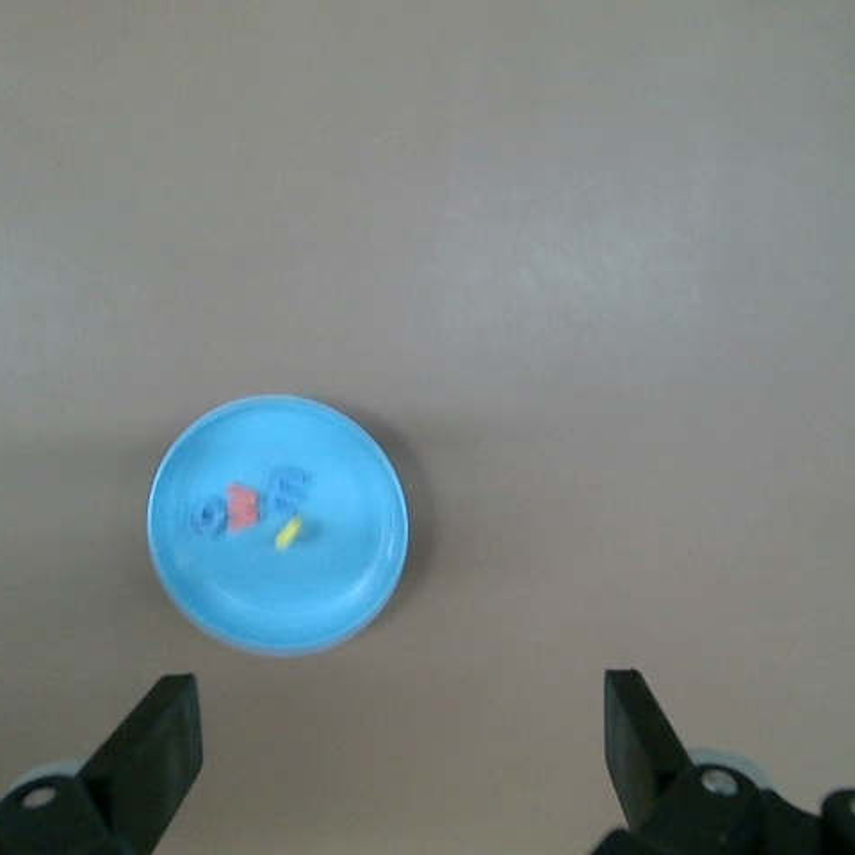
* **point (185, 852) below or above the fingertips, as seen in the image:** below
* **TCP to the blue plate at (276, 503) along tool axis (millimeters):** 368
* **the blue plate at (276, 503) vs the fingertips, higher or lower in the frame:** higher
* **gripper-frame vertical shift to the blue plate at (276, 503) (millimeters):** 39 down
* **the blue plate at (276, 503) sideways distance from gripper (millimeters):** 119 to the left
